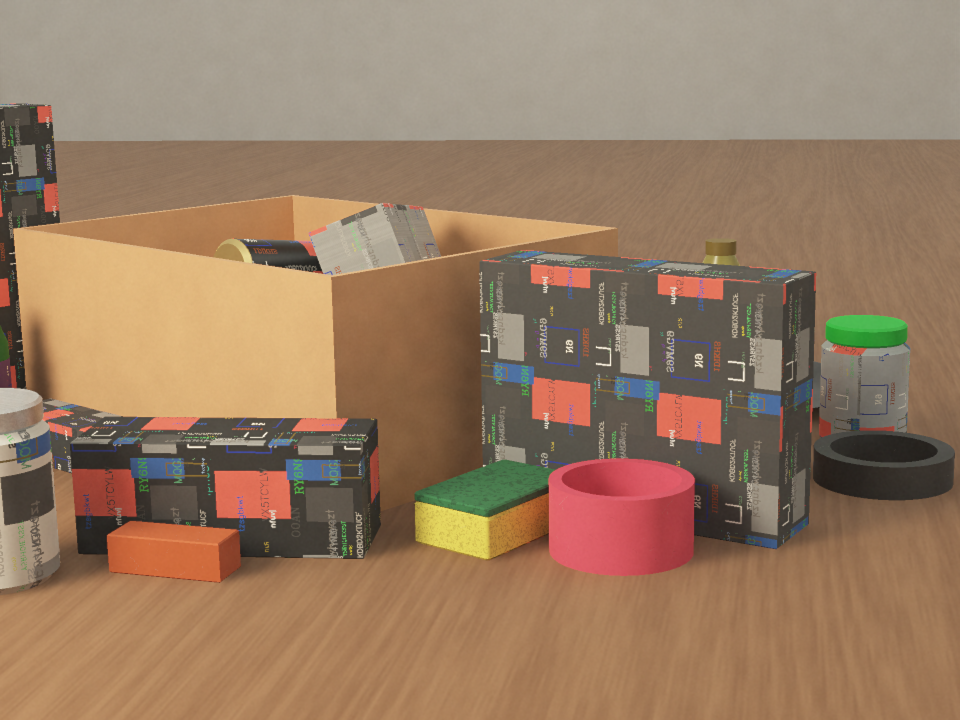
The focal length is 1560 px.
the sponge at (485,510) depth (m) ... 0.98
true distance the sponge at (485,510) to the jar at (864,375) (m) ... 0.37
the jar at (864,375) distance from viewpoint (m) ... 1.20
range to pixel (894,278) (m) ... 1.99
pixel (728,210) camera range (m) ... 2.70
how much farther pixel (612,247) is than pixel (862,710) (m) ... 0.47
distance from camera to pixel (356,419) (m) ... 1.04
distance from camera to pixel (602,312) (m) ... 1.03
